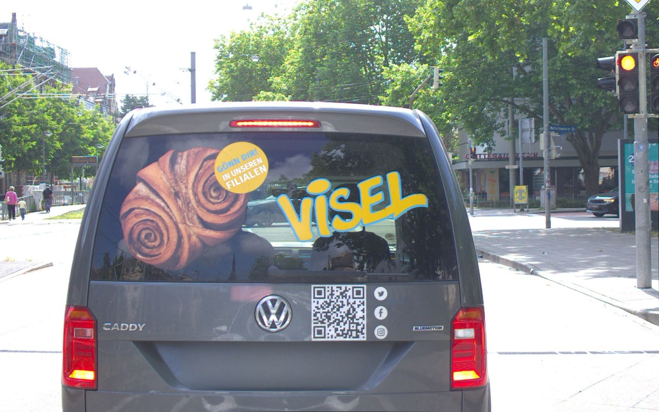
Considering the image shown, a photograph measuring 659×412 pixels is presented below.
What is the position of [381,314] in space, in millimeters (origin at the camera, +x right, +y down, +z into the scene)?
(195, 402, 4212)

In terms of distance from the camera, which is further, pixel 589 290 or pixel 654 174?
pixel 654 174

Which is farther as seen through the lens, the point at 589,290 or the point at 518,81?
the point at 518,81

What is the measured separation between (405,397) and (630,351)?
7.03 metres

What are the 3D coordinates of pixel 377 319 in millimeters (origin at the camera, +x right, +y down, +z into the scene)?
(180, 418, 4216)

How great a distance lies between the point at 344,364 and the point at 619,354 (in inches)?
271

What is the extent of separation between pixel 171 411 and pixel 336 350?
0.63m

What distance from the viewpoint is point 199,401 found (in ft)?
13.5

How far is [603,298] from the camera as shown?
15315 mm

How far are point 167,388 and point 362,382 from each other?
70 cm

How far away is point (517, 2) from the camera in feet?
126

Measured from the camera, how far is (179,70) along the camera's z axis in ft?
188

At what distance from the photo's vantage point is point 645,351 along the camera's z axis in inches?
426

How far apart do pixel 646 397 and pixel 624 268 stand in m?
11.1

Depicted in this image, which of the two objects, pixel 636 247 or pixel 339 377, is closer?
pixel 339 377

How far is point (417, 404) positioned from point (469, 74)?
65.6 metres

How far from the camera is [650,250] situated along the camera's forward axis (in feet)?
75.3

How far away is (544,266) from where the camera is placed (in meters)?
20.0

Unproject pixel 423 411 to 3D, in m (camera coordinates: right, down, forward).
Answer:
(0.34, 0.75, 4.21)

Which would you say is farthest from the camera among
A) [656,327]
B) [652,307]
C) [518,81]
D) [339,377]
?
[518,81]

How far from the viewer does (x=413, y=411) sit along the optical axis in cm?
418

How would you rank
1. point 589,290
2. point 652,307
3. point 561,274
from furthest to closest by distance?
1. point 561,274
2. point 589,290
3. point 652,307

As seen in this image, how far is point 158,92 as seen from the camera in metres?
56.2
